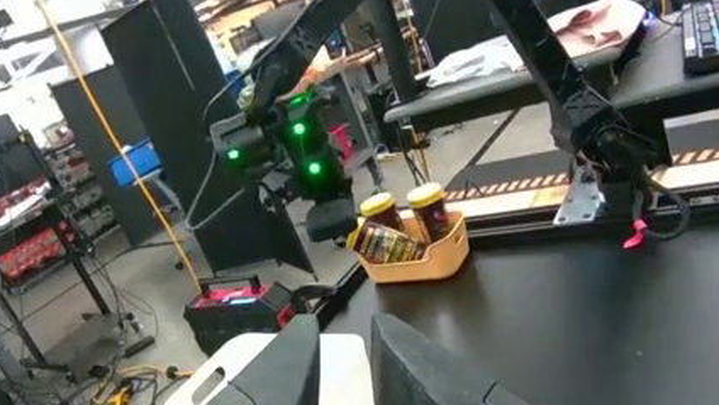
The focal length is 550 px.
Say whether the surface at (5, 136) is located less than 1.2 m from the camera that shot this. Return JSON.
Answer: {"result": false}
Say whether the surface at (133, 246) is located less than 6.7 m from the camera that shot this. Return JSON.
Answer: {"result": true}
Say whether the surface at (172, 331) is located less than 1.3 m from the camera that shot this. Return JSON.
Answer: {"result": false}
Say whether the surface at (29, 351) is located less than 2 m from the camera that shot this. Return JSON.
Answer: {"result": false}
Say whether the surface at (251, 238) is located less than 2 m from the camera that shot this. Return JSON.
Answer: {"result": false}
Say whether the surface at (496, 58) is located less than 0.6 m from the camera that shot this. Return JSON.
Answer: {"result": false}
